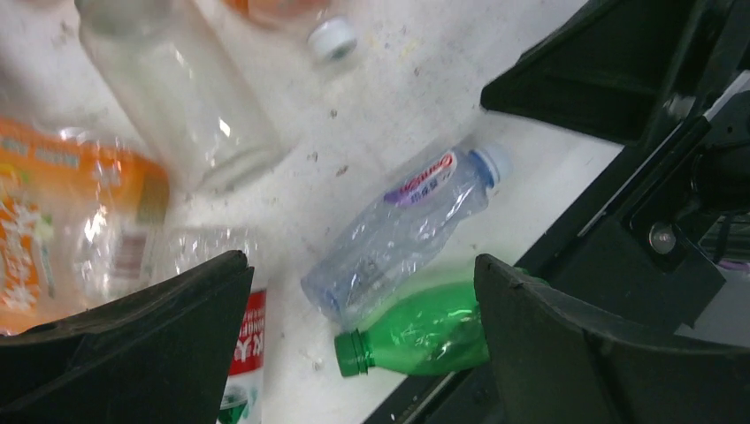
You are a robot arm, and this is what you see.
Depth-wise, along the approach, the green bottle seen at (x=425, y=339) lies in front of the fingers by 0.022 metres.
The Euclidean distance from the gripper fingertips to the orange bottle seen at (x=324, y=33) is 0.166 metres.
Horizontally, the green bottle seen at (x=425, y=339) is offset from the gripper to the right.
